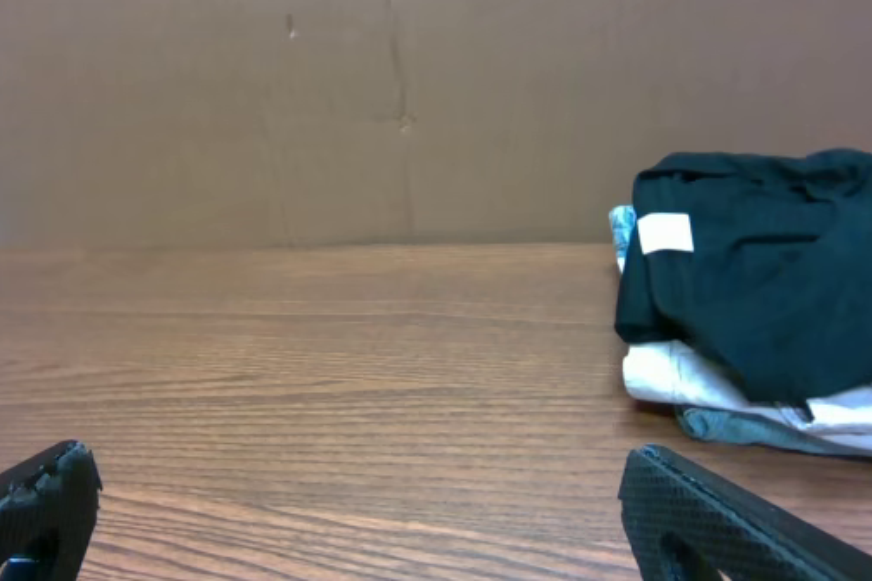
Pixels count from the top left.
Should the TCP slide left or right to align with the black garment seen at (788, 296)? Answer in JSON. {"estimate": "right"}
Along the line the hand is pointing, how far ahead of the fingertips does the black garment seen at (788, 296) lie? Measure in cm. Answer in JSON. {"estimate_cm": 19.2}
